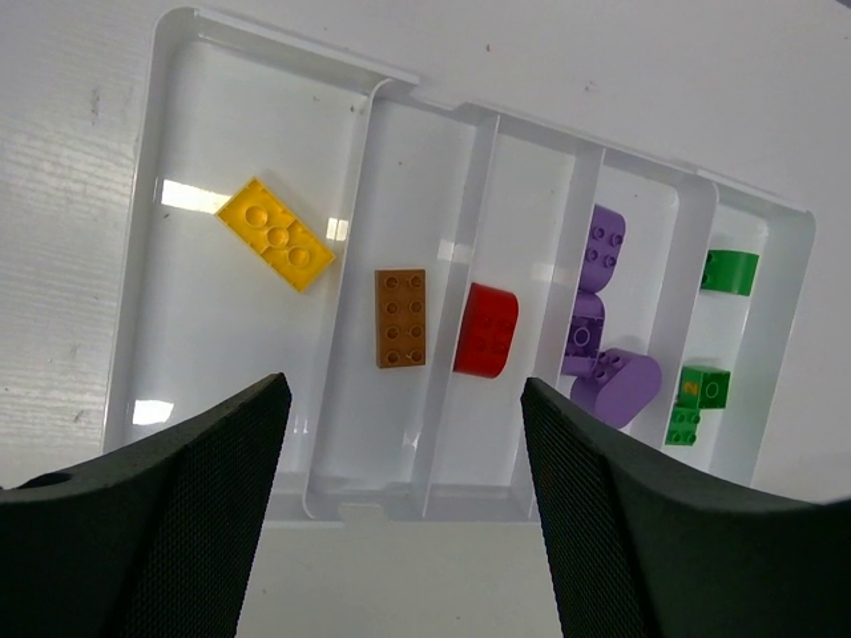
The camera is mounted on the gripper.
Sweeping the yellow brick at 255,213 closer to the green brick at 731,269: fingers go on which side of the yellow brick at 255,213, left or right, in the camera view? left
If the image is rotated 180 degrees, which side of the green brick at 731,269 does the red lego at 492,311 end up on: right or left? right
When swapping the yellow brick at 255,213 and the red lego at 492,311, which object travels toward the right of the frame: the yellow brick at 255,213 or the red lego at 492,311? the yellow brick
